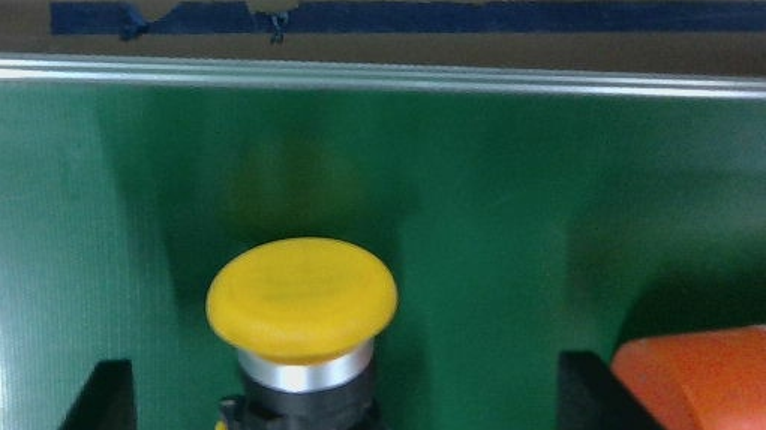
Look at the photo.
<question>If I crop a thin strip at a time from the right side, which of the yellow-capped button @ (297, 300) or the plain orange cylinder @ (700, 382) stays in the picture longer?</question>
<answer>the yellow-capped button</answer>
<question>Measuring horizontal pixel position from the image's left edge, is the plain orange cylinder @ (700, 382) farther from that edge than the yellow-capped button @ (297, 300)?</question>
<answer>yes</answer>
